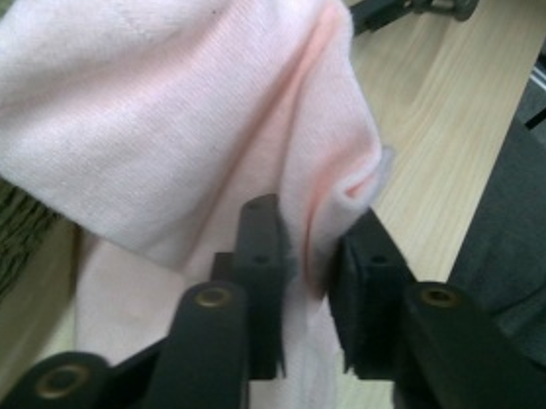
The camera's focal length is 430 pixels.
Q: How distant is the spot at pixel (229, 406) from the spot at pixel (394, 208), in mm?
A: 208 mm or so.
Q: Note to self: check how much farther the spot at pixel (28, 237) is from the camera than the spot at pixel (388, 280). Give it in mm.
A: About 79 mm further away.
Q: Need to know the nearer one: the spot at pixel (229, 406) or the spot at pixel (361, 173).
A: The spot at pixel (229, 406) is closer.
